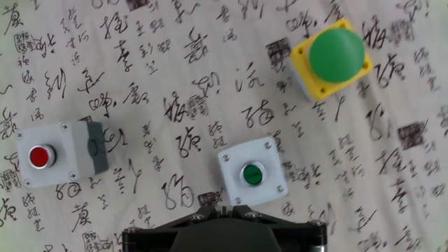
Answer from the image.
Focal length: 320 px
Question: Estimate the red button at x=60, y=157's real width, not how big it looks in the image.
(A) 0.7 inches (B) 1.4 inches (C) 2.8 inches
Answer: (C)

